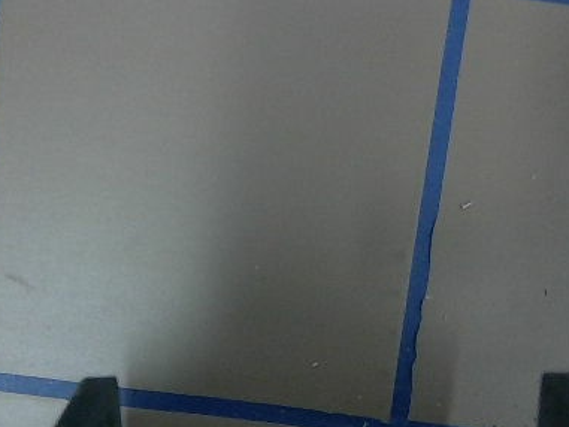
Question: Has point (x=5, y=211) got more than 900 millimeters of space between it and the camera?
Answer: No

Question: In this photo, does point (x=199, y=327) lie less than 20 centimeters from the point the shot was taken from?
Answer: No

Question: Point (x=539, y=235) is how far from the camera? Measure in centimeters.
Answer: Approximately 36.9 centimeters.

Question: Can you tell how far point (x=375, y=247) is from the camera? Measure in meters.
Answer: The camera is 0.367 meters from point (x=375, y=247).

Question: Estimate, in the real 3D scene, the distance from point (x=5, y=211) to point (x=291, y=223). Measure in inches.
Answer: Roughly 5.9 inches.

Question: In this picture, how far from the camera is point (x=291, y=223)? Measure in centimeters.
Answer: Somewhere near 36.6 centimeters.

